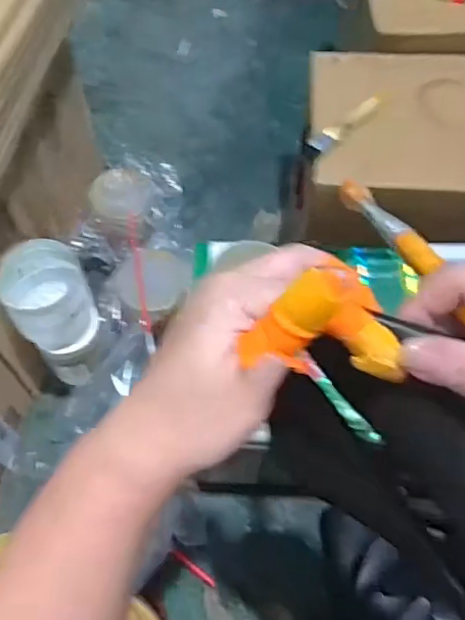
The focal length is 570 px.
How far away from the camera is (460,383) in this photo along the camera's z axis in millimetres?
241

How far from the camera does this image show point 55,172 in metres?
0.756

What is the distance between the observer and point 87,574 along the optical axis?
9.13 inches

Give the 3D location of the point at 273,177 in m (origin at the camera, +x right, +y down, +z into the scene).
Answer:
(0.069, -0.231, 0.978)

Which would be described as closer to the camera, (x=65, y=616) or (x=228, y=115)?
(x=65, y=616)

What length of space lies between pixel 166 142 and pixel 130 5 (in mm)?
443

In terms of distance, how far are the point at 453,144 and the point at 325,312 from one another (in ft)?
2.314

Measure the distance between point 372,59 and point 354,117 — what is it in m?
0.104

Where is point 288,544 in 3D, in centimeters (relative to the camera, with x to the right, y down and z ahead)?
(6.8, 29.1, 73.4)

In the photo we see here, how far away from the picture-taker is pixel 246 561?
2.387ft

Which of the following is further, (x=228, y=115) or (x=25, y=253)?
(x=228, y=115)

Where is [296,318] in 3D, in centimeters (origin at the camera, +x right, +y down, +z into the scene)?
(2.3, 0.2, 21.2)

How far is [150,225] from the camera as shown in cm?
85.9

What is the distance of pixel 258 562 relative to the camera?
728 mm

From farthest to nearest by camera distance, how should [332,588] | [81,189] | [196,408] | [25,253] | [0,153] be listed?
1. [81,189]
2. [332,588]
3. [25,253]
4. [0,153]
5. [196,408]

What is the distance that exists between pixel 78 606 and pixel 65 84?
2.108 ft

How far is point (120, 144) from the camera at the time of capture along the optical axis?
1.054 m

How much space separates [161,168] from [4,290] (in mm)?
347

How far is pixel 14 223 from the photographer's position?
26.19 inches

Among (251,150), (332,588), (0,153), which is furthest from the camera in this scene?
(251,150)

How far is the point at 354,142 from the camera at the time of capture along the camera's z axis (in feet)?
2.336

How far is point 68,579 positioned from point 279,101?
3.209ft

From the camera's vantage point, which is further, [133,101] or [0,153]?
[133,101]
